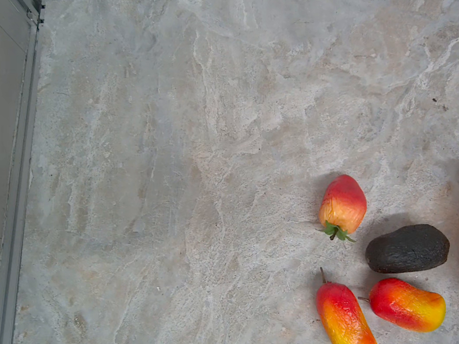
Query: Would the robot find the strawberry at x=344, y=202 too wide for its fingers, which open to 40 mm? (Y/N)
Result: Y
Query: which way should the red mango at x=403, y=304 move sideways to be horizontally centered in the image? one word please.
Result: Left
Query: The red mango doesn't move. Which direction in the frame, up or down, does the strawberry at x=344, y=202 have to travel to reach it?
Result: Down
